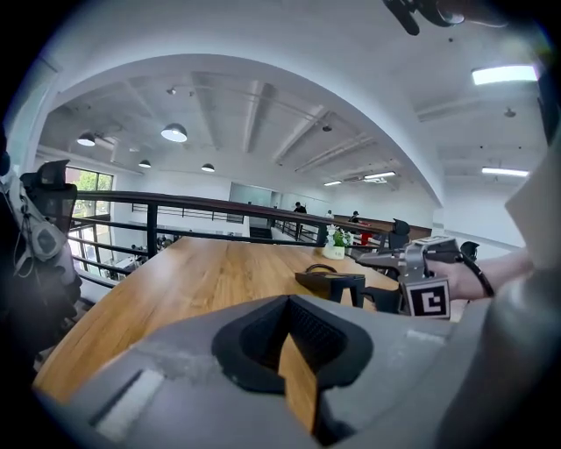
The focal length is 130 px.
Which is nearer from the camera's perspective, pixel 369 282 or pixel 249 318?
pixel 249 318

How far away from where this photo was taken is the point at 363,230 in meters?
1.216

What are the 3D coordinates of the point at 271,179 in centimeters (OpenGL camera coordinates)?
(-55.9, 206.3, -548.4)

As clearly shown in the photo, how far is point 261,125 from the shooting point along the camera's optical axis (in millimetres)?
3418

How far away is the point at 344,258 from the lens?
30.42 inches

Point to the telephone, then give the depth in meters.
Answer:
[331, 283], 0.262 meters

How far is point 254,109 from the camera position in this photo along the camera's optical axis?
2.626m

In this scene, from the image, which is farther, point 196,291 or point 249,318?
point 196,291

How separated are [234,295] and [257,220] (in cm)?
560.2

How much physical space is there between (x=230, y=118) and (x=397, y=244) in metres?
4.758

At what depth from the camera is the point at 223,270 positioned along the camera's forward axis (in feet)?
1.349

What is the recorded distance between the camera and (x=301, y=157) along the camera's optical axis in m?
4.929

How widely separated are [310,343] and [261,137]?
5167 mm

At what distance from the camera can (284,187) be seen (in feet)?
18.440

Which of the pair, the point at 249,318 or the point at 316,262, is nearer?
the point at 249,318

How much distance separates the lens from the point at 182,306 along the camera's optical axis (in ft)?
0.714

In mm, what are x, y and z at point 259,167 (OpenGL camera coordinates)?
(-1039, 2566, -5297)

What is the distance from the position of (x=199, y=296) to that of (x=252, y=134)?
501.3 centimetres
